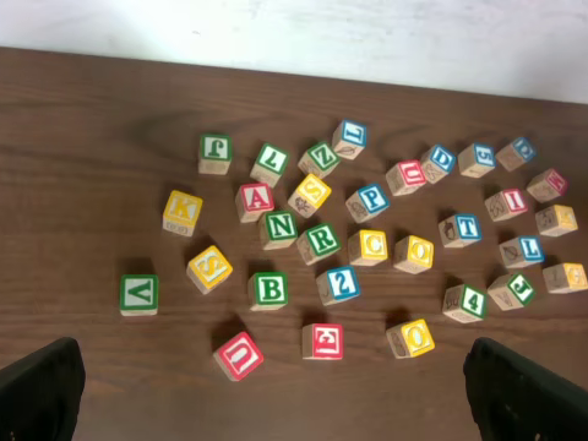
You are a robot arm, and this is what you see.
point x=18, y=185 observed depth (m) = 0.354
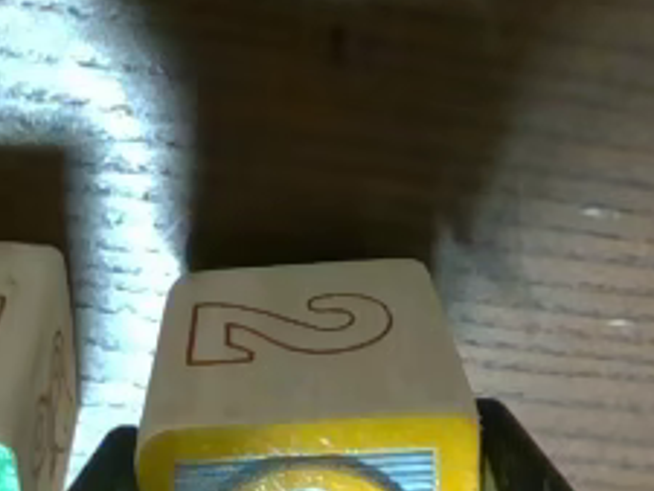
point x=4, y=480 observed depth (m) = 0.091
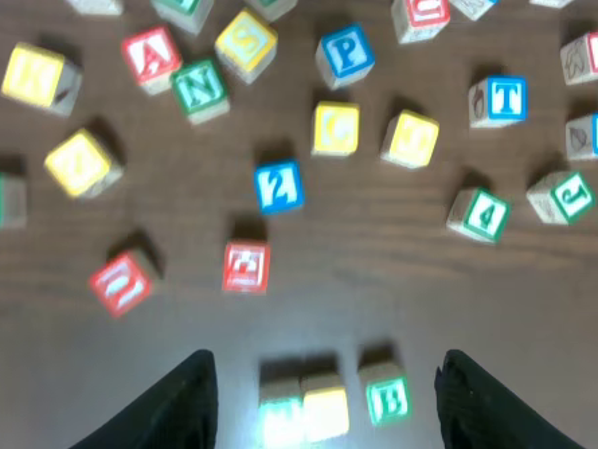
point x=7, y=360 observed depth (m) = 0.315
